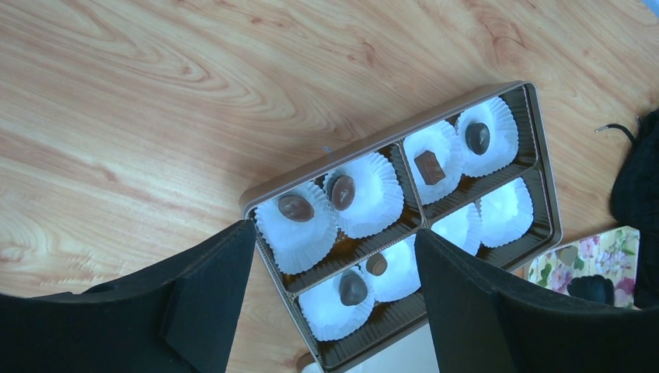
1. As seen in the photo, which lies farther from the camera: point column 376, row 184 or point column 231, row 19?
point column 376, row 184
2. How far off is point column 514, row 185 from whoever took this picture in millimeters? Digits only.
411
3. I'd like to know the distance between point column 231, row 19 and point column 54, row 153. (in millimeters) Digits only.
188
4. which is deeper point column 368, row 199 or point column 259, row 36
point column 368, row 199
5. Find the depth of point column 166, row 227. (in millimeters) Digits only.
314
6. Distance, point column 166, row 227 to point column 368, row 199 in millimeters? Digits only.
202
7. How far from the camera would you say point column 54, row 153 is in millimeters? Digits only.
277
